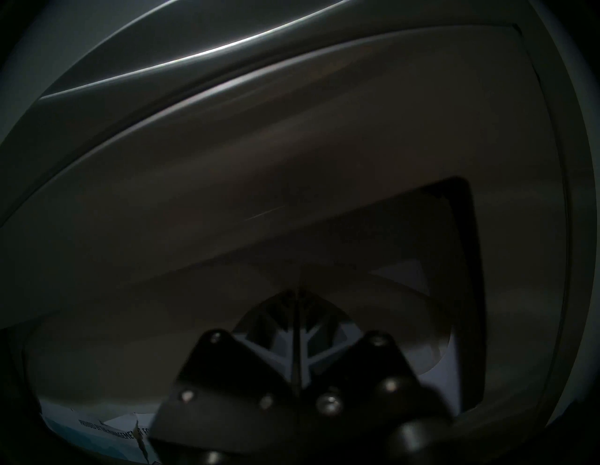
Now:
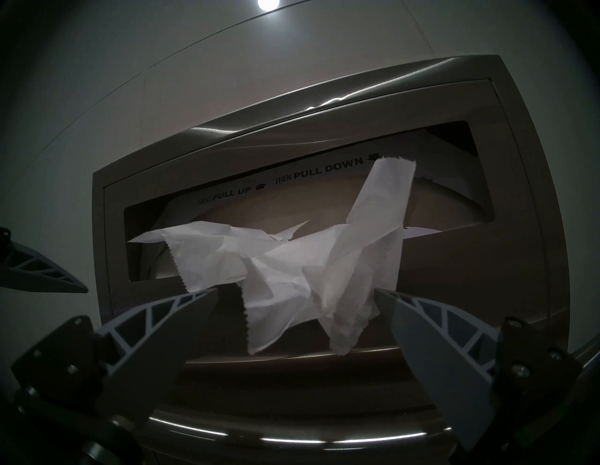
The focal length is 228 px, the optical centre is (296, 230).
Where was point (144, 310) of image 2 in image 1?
on the gripper
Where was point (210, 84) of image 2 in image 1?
out of view
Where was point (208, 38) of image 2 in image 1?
out of view
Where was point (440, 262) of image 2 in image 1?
out of view
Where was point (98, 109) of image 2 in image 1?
out of view
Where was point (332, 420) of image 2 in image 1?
out of view
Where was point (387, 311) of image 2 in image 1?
on the gripper
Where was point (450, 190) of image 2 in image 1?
[396, 289]
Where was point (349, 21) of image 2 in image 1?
out of view
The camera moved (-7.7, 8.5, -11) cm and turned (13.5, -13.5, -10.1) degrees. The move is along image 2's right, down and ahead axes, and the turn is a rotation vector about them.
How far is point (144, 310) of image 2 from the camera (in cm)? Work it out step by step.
Same point in image 1: it moves with the camera, so can't triangulate
Estimated depth ≈ 7.2 cm
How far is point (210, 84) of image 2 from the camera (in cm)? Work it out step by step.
Same point in image 1: out of view, so can't triangulate
Estimated depth ≈ 21.5 cm
